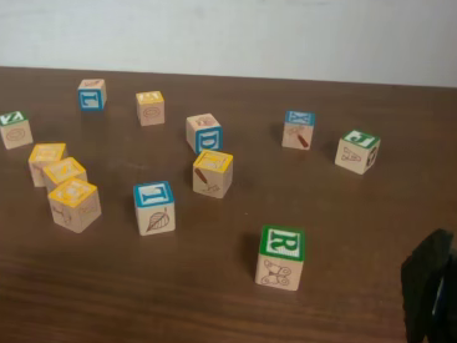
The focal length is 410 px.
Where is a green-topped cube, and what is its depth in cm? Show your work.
Pixel: (282, 257)
Opposite edges: (276, 287), (285, 228)
Apparent size = √((285 - 276)² + (287 - 228)²) = 60 px
Real size ≈ 4.2 cm
Depth = focal length × real size / apparent size = 410 × 4.2 / 60 = 28.7 cm
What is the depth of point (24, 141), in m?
0.474
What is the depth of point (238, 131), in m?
0.494
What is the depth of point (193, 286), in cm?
29.7
